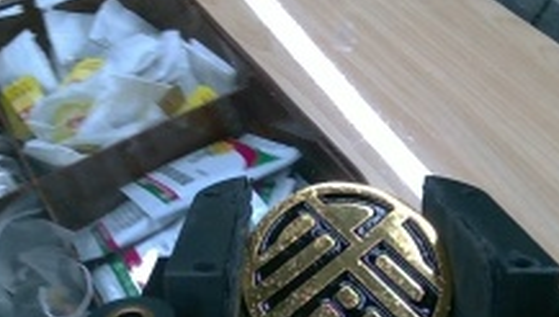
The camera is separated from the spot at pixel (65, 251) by 24.1 cm.
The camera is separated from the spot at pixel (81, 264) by 23.8 cm.
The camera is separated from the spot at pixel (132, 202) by 27.6 cm.
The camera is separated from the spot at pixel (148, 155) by 30.0 cm.
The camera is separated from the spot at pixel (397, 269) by 8.6 cm.
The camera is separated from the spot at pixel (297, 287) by 8.5 cm.
